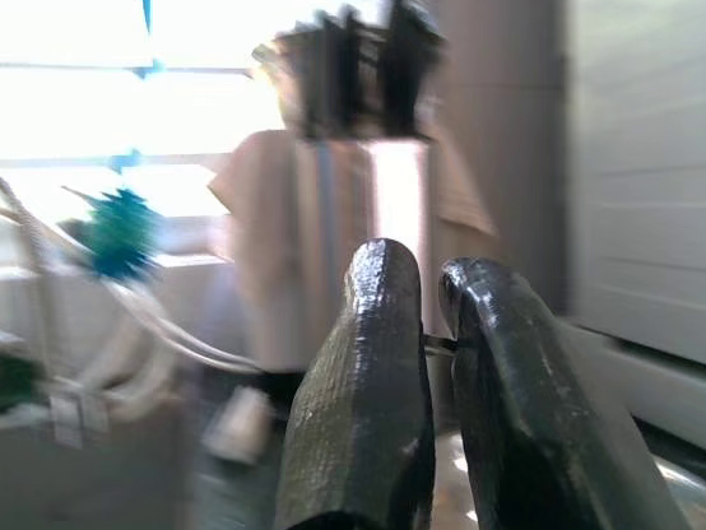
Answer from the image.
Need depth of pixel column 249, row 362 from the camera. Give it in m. about 0.514 meters
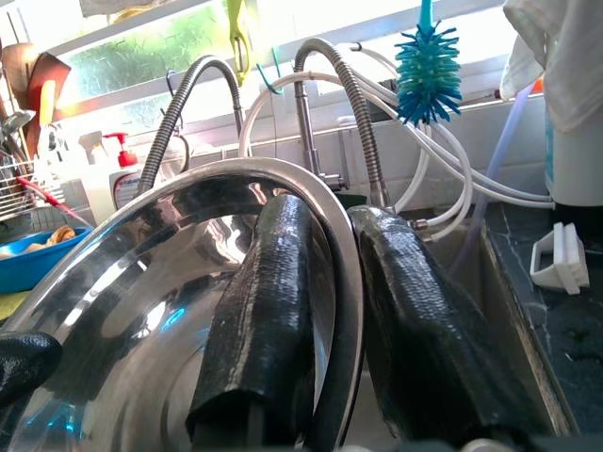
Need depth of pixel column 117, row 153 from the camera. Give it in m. about 0.616 meters
